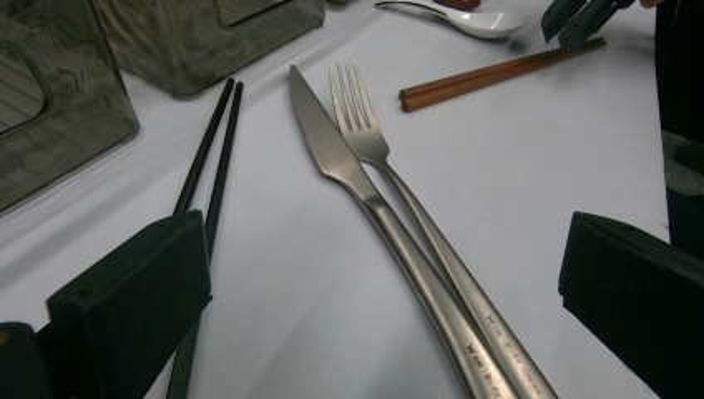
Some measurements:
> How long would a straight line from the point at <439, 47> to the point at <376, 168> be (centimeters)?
16.4 centimetres
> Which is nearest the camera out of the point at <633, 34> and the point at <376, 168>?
the point at <376, 168>
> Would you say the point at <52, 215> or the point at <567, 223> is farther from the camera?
the point at <567, 223>
